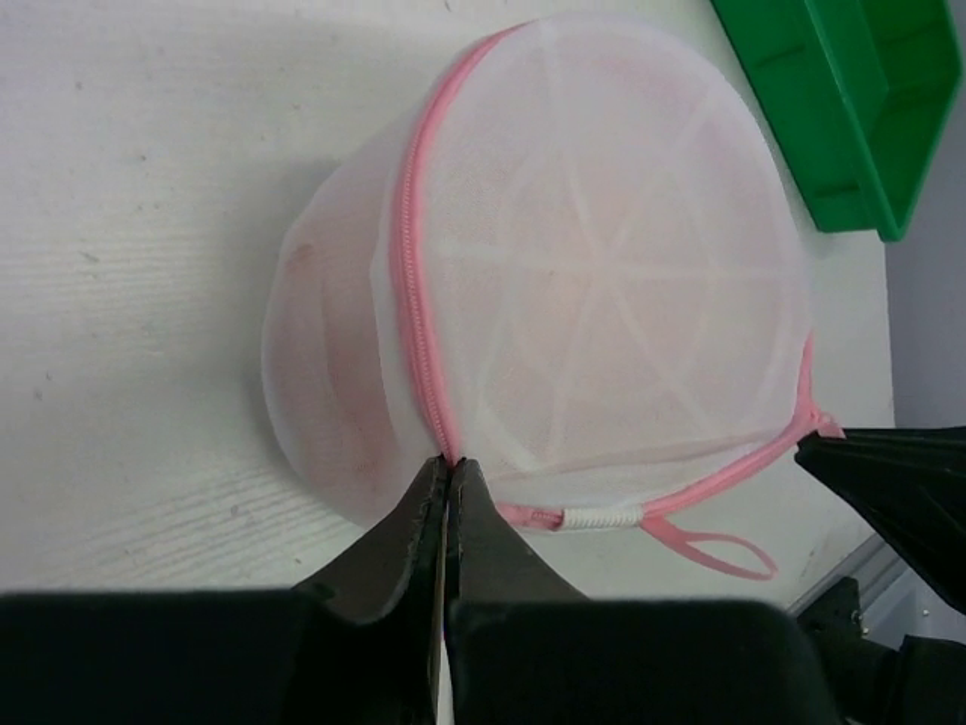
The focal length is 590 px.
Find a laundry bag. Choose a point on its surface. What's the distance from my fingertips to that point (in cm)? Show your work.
Where the fingertips would meet: pixel (460, 464), depth ≈ 14.8 cm
Laundry bag: pixel (545, 283), depth ≈ 16.9 cm
Ahead = object depth - fingertip depth = 16.9 - 14.8 = 2.1 cm
Right of the fingertips ≈ 2.3 cm
Down from the fingertips ≈ -4.9 cm
Distance = sqrt(ahead^2 + right^2 + down^2) = sqrt(2.1^2 + 2.3^2 + (-4.9)^2) = 5.8 cm
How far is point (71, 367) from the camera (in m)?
0.20
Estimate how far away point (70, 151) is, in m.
0.20
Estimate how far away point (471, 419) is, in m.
0.15
